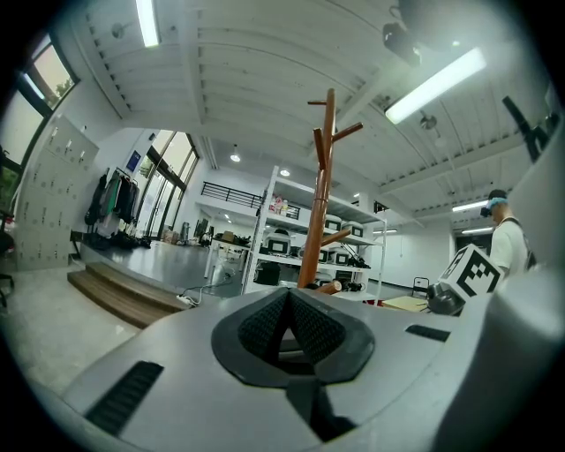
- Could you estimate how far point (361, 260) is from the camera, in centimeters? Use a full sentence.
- In camera coordinates, point (361, 260) has a depth of 182.5 cm.
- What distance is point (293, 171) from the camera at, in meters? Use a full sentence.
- The z-distance from the camera to point (293, 171) is 6.340 m.
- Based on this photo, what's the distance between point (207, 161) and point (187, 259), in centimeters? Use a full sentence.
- The real-world distance between point (207, 161) and point (187, 259) is approximately 583.5 cm.
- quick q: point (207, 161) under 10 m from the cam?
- Yep
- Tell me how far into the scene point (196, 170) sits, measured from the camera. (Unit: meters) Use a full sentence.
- In camera coordinates, point (196, 170) has a depth of 5.845 m.
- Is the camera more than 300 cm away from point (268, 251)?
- Nope
